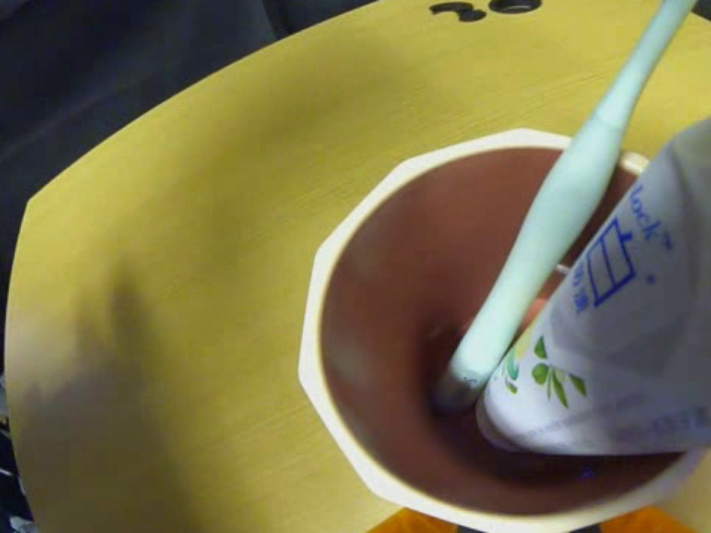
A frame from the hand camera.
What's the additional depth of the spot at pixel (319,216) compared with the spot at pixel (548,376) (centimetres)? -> 22.7
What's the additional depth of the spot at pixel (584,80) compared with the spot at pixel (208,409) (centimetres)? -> 4.9
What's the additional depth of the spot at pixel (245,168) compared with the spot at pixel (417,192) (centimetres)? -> 25.9
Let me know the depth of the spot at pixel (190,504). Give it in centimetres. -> 21.7
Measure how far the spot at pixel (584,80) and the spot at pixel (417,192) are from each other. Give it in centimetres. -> 27.7
